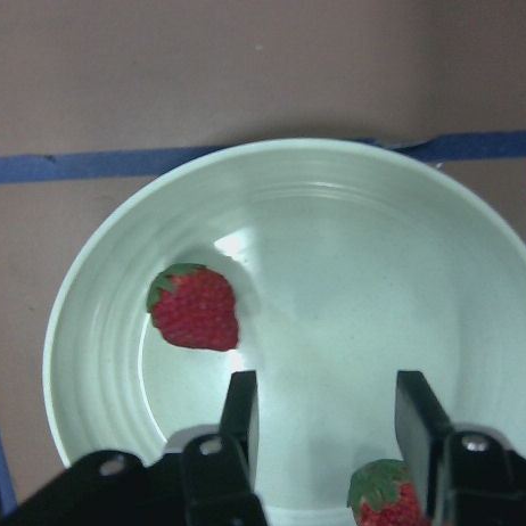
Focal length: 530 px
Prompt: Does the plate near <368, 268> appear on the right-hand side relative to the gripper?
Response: yes

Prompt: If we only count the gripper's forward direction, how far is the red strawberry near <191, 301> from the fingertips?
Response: About 41mm.

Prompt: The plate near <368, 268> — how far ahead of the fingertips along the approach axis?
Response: That'd be 51mm.

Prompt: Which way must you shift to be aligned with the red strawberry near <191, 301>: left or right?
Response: That's left.

